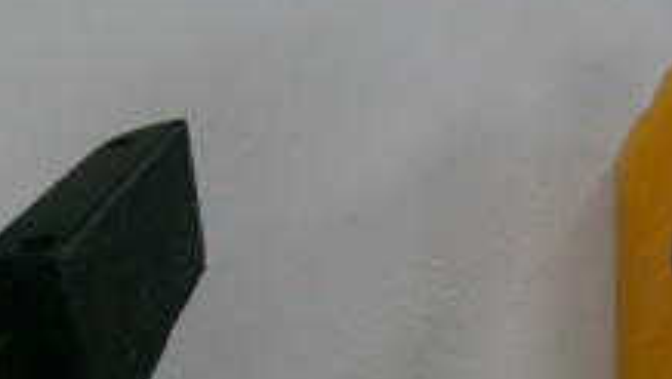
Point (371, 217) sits 0.20 metres from the camera.
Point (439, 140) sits 0.21 metres from the camera.
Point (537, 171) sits 0.20 metres from the camera.
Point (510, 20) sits 0.23 metres from the camera.
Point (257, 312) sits 0.19 metres from the camera.
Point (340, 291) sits 0.19 metres from the camera.
